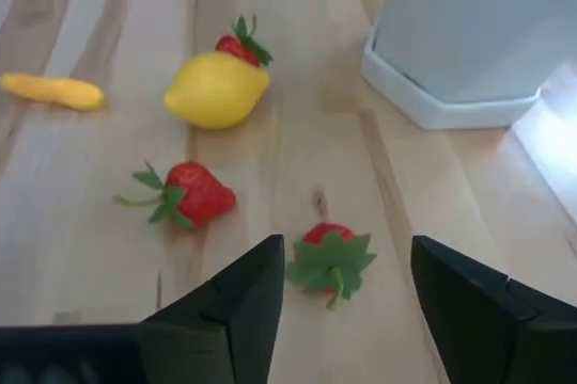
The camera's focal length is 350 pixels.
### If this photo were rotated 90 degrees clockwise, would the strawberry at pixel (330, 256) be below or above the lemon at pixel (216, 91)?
Below

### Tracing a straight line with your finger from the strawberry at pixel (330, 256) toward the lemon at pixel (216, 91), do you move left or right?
Left

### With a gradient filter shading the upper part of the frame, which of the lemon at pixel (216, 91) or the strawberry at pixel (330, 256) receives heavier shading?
The lemon

